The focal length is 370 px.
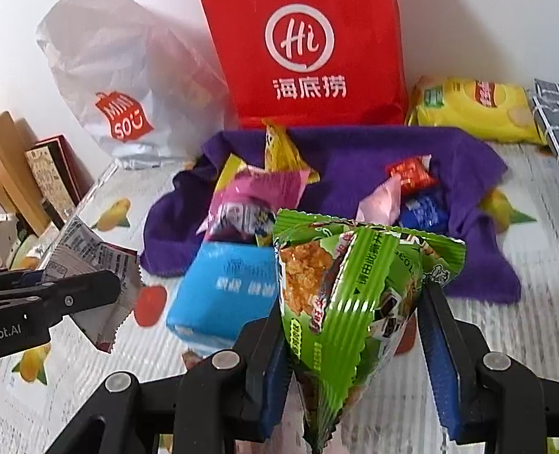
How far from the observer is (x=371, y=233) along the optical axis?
91 mm

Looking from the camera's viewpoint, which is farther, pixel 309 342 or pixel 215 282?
pixel 215 282

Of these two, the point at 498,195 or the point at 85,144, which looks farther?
the point at 85,144

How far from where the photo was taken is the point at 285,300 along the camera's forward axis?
0.301ft

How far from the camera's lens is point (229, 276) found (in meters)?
0.285

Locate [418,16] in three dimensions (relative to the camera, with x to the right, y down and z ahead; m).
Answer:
(0.183, -0.295, 0.422)

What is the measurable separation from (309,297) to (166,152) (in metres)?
0.496

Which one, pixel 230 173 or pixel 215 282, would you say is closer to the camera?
pixel 215 282

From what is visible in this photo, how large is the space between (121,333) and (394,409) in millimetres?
276

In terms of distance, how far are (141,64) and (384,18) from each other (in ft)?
1.013

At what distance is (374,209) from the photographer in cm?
32.8

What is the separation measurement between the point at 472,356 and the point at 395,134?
0.381 metres

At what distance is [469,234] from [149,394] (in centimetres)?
27.8

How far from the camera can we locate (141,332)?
346mm

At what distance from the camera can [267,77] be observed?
43.2 cm

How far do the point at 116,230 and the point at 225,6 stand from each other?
32.2 centimetres

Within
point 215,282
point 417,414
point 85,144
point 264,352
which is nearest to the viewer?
point 264,352

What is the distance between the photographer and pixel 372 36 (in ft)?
1.132

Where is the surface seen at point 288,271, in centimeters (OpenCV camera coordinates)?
(0.2, 1.1, 9.3)

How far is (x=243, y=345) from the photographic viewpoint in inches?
3.47

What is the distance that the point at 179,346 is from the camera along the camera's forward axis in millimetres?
324

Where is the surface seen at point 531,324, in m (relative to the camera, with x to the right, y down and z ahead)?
(0.197, 0.085, 0.236)

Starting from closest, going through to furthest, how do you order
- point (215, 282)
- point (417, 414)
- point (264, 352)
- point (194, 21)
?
point (264, 352)
point (417, 414)
point (215, 282)
point (194, 21)
